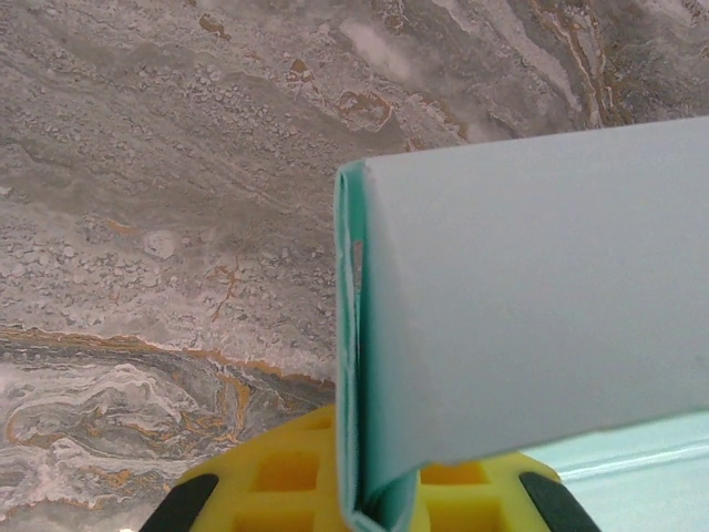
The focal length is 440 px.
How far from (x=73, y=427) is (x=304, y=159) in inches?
4.99

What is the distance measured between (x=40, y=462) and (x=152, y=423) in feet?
0.120

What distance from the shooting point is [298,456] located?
7.0 centimetres

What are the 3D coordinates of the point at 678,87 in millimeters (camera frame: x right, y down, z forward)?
(164, -92, 221)

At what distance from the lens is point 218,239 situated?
16.2 cm

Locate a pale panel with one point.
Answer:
(532, 287)

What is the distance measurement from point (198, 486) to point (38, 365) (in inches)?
4.83

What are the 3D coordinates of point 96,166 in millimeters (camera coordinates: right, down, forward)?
(-92, -35, 150)

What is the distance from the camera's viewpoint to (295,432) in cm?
7.6

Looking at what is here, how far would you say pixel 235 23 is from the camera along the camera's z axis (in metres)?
0.162

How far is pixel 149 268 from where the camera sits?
0.510 ft

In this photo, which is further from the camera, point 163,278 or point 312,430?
point 163,278

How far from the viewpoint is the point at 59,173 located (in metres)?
0.147

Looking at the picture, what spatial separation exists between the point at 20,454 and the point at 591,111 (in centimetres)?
27.1

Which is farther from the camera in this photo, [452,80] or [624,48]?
[624,48]

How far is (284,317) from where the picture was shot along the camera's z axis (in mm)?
169

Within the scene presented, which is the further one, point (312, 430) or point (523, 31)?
point (523, 31)

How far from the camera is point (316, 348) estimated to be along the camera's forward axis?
0.172m

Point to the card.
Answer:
(356,366)
